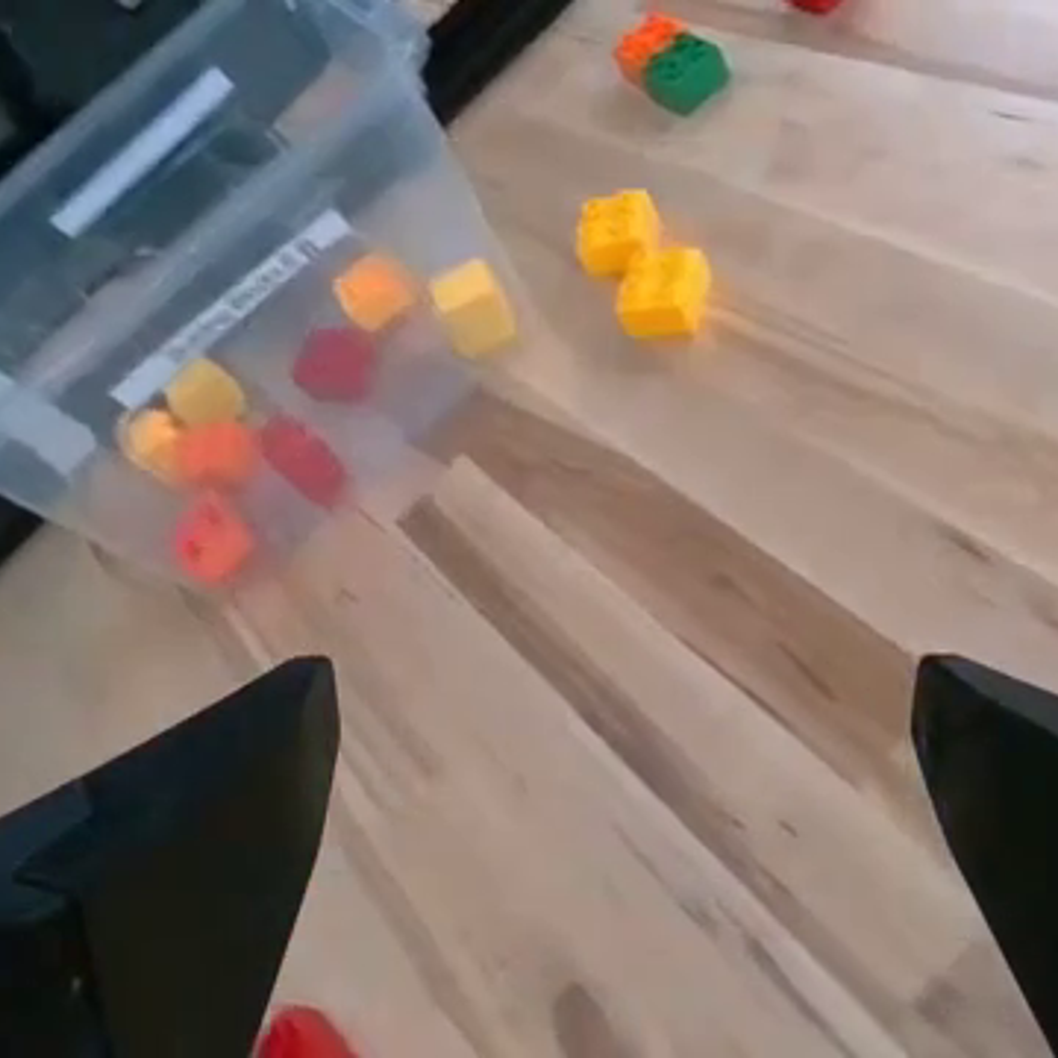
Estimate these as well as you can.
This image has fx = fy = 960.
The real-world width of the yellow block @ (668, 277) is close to 3.8 cm.
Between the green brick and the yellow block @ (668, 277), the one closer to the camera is the yellow block.
